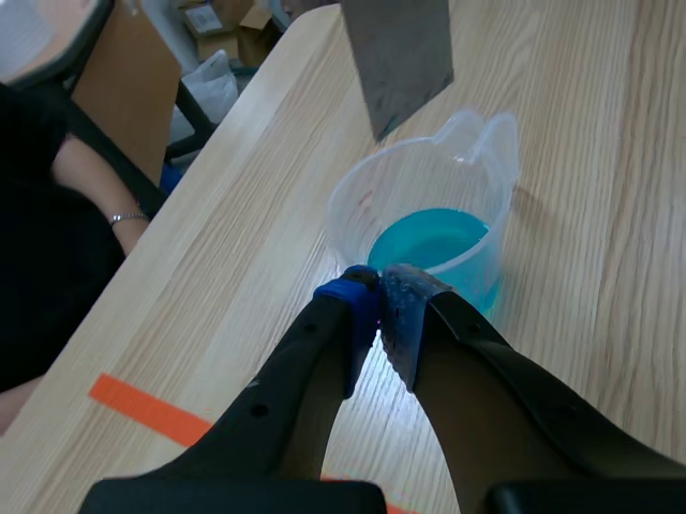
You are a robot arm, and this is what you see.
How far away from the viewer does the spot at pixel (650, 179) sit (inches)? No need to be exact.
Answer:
11
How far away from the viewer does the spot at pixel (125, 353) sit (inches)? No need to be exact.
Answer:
13
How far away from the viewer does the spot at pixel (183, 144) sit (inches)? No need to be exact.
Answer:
73
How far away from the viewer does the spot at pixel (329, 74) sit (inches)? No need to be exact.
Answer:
18
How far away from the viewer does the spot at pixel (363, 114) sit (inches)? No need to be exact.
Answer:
16
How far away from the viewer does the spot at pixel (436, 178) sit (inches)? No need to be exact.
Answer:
10
